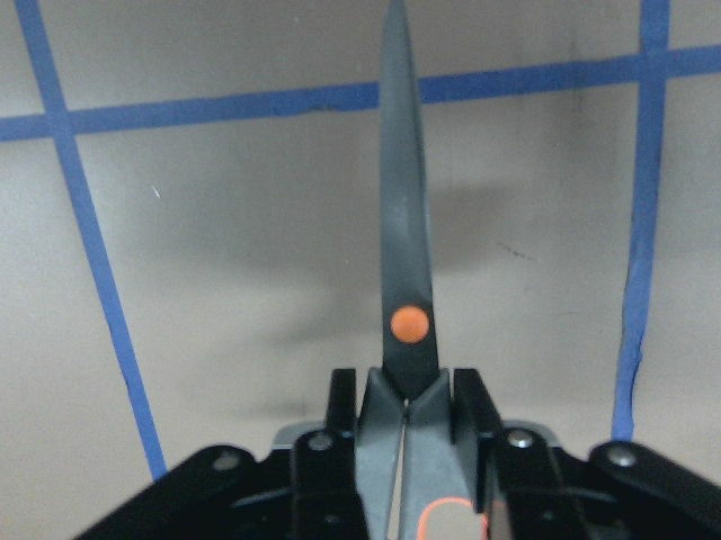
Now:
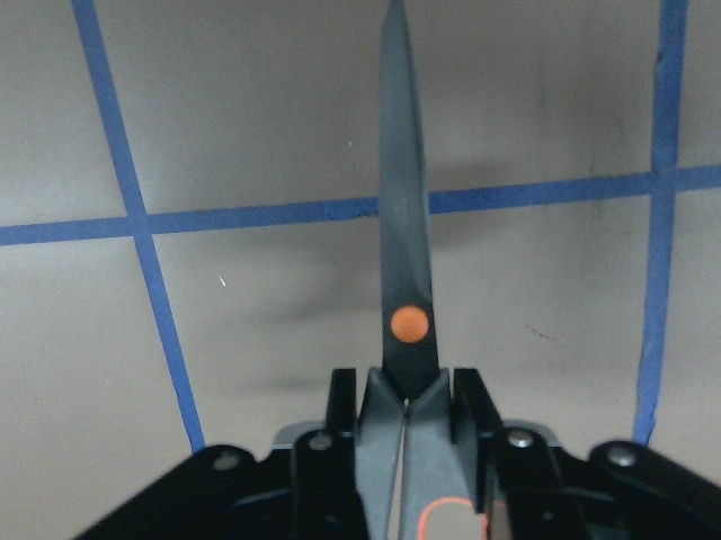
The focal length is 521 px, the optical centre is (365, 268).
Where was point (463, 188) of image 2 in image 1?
[427, 74]
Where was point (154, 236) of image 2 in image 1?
[77, 137]
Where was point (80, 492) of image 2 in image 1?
[4, 442]
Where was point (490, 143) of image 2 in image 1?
[458, 20]
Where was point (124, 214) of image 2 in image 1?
[41, 109]
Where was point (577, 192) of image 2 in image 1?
[556, 79]
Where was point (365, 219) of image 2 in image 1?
[316, 114]
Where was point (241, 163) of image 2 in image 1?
[173, 47]
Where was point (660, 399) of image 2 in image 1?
[648, 324]
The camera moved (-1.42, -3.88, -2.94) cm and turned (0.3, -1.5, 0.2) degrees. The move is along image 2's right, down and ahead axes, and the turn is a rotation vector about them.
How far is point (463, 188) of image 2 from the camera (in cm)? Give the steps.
Same point in image 1: (427, 74)
Lens distortion: small
Without the rotation = (427, 74) rotated by (-0.3, 1.5, -0.2) degrees = (440, 76)
Disparity in y = 76 - 188 = -112 px
Pixels from centre = 76 - 268 = -192 px
Depth = (focal length × move down - pixels from centre × move ahead) / disparity = (521 × (-3.88) - (-192) × (-2.94)) / (-112) = (-2021.48 - 564.48) / (-112) = -2585.96 / (-112) = 23.1 cm
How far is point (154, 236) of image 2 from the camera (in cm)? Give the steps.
Same point in image 1: (77, 137)
Lens distortion: small
Without the rotation = (77, 137) rotated by (-0.3, 1.5, -0.2) degrees = (94, 143)
Disparity in y = 143 - 236 = -93 px
Pixels from centre = 143 - 268 = -125 px
Depth = (focal length × move down - pixels from centre × move ahead) / disparity = (521 × (-3.88) - (-125) × (-2.94)) / (-93) = (-2021.48 - 367.5) / (-93) = -2388.98 / (-93) = 25.7 cm
